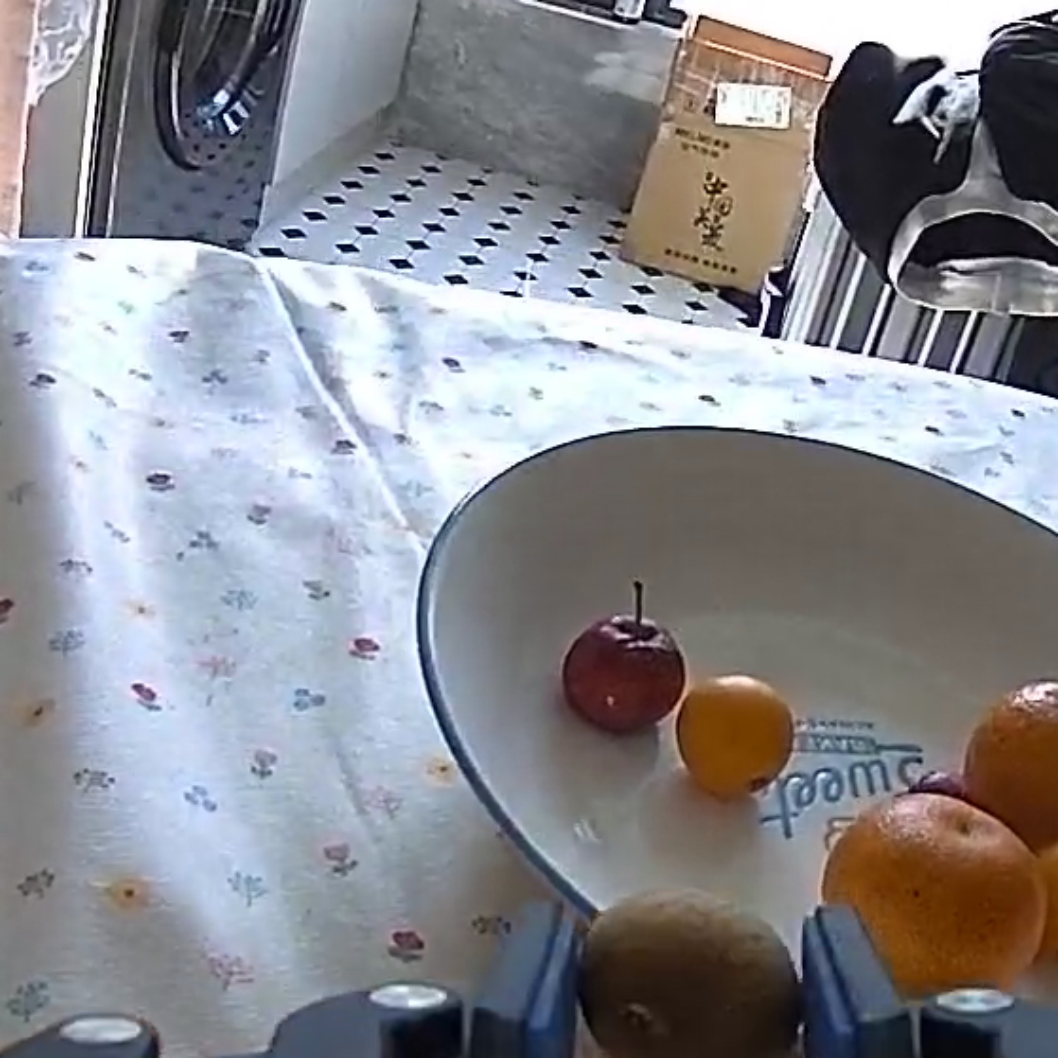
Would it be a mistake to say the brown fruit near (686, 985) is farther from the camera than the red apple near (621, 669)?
yes
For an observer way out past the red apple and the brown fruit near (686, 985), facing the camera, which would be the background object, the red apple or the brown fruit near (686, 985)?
the brown fruit
